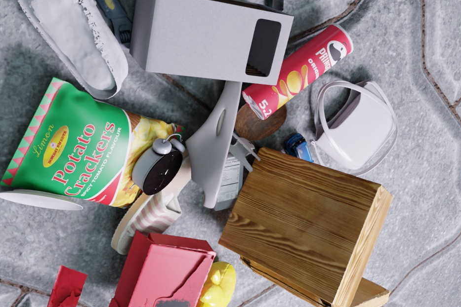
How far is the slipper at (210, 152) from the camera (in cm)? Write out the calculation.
Opposite edges: (235, 81), (205, 207)
Real span parallel to the image plane ≈ 23.9 cm
Span in pixels = √((235 − 205)² + (207 − 81)²) = 130 px
Focal length ≈ 450 px
Distance = focal length × real span / span in pixels = 450 × 23.9 / 130 = 82.7 cm
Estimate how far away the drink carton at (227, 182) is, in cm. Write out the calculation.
Opposite edges: (231, 153), (217, 211)
Real span parallel to the image plane ≈ 12.3 cm
Span in pixels = √((231 − 217)² + (211 − 153)²) = 60 px
Distance = focal length × real span / span in pixels = 450 × 12.3 / 60 = 92.2 cm
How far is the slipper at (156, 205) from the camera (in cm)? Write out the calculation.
Opposite edges: (111, 246), (190, 168)
Real span parallel to the image plane ≈ 21.8 cm
Span in pixels = √((190 − 111)² + (246 − 168)²) = 111 px
Distance = focal length × real span / span in pixels = 450 × 21.8 / 111 = 88.4 cm
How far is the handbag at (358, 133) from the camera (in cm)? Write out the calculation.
Opposite edges: (358, 83), (358, 176)
Real span parallel to the image plane ≈ 20.8 cm
Span in pixels = 176 − 83 = 93 px
Distance = focal length × real span / span in pixels = 450 × 20.8 / 93 = 100.6 cm
